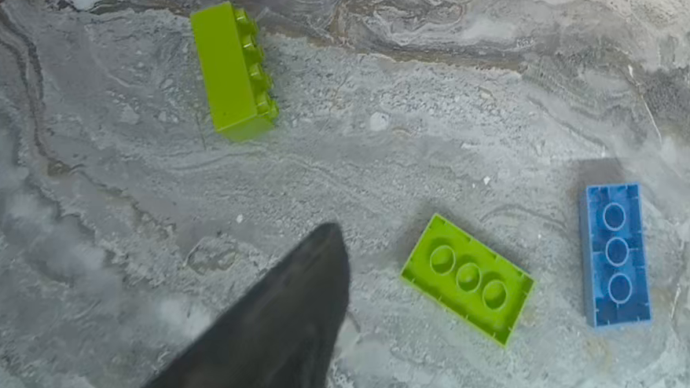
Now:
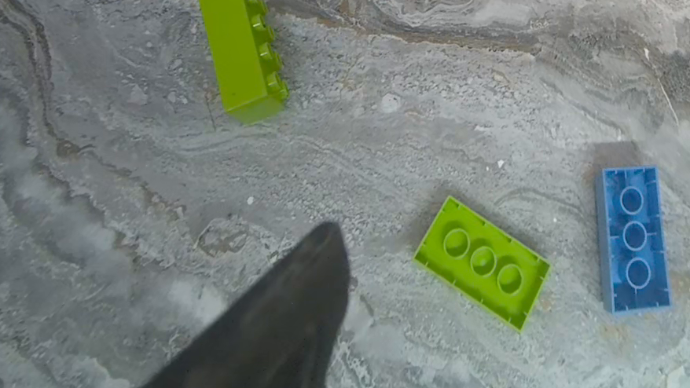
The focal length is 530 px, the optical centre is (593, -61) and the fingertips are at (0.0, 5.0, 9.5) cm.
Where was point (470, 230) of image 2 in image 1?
[456, 247]
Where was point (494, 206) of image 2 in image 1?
[480, 223]
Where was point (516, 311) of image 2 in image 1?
[501, 326]
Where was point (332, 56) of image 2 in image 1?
[322, 75]
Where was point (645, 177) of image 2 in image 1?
[628, 194]
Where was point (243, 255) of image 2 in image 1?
[232, 273]
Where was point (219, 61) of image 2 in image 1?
[210, 80]
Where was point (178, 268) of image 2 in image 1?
[168, 286]
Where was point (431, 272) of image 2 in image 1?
[417, 289]
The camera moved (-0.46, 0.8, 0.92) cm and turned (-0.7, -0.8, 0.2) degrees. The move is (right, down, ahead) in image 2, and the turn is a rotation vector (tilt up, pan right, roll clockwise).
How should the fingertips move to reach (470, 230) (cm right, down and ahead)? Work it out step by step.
Match in image 1: (456, 247)
Lens distortion: small
Corrected for the turn = (456, 247) rotated by (0.7, 0.8, -0.2) degrees = (466, 238)
Parallax in y = 238 - 230 = 8 px, too small to triangulate
Estimated depth ~ 27.3 cm
Right of the camera ~ -6.3 cm
Down from the camera ~ 14.1 cm
From the fingertips = (right, down, depth) - fingertips = (-6.3, 14.1, 27.3) - (0.0, 5.0, 9.5) = (-6.3, 9.1, 17.8) cm
Between the fingers? no
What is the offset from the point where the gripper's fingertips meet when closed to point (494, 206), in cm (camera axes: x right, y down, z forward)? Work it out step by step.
Match in image 1: (480, 223)
Lens distortion: small
Corrected for the turn = (480, 223) rotated by (0.7, 0.8, -0.2) degrees = (489, 214)
Parallax in y = 214 - 206 = 8 px, too small to triangulate
Estimated depth ~ 29.0 cm
Right of the camera ~ -5.4 cm
Down from the camera ~ 13.7 cm
From the fingertips = (right, down, depth) - fingertips = (-5.4, 13.7, 29.0) - (0.0, 5.0, 9.5) = (-5.4, 8.7, 19.5) cm
Between the fingers? no
